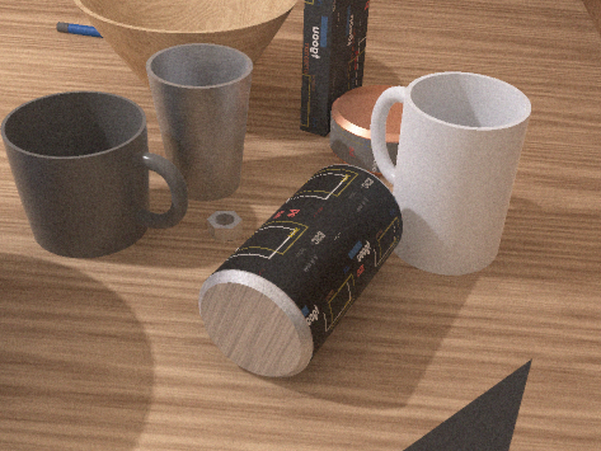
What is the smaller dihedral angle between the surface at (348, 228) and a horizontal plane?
35 degrees

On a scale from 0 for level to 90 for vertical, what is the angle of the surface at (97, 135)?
87 degrees

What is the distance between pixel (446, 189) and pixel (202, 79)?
19.3 cm

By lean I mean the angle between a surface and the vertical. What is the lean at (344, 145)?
0 degrees

